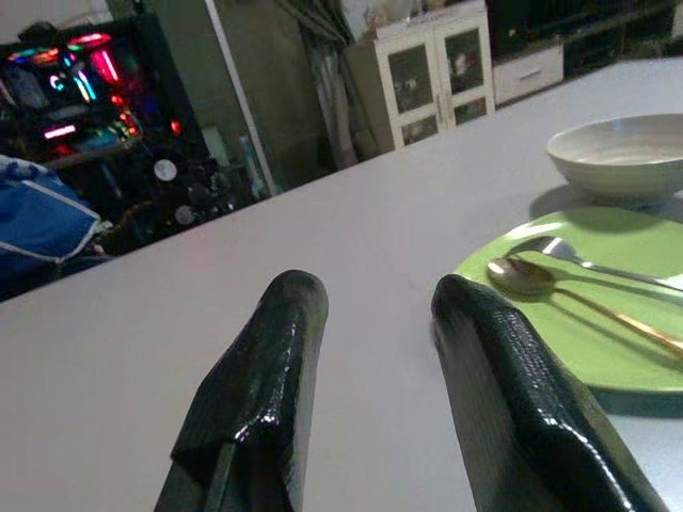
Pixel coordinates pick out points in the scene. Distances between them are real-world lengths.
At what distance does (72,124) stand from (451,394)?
1244 mm

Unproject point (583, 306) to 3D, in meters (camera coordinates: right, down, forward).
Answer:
(0.167, 0.035, 0.305)

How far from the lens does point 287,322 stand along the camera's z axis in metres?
0.076

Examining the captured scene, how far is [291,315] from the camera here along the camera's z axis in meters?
0.078

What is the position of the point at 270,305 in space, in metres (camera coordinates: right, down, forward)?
(-0.014, 0.009, 0.083)

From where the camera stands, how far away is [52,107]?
105.2 cm

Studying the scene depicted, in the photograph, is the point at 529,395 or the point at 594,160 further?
the point at 594,160

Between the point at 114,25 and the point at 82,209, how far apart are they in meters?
0.510

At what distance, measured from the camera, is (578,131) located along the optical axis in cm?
48.8

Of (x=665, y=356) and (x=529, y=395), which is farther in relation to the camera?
(x=665, y=356)

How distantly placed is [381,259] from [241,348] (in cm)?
37.9

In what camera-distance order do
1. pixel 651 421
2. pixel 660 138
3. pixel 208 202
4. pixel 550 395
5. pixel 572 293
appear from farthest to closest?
pixel 208 202 > pixel 660 138 > pixel 572 293 > pixel 651 421 > pixel 550 395

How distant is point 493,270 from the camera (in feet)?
1.183

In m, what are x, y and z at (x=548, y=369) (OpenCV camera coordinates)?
(0.030, 0.017, 0.064)

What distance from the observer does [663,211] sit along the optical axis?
40.2 centimetres

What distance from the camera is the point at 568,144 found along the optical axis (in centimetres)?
48.8

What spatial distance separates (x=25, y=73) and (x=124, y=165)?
35.9cm

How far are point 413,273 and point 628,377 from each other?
0.199m

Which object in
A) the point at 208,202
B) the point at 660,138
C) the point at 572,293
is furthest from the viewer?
the point at 208,202

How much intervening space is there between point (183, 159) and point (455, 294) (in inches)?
39.41

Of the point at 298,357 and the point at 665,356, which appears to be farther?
the point at 665,356

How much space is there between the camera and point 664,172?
36.7 cm

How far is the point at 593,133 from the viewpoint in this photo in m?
0.487
